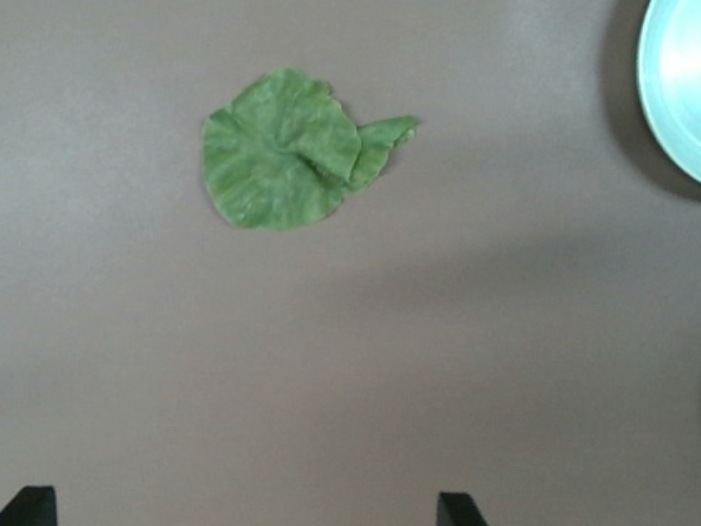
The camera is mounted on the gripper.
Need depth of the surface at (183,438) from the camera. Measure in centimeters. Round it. 48 centimeters
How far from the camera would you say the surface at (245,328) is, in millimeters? 477 millimeters
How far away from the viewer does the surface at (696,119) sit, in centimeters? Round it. 48 centimeters
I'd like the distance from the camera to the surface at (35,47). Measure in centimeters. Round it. 43 centimeters
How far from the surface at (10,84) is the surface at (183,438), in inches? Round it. 11 inches
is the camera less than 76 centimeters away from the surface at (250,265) yep
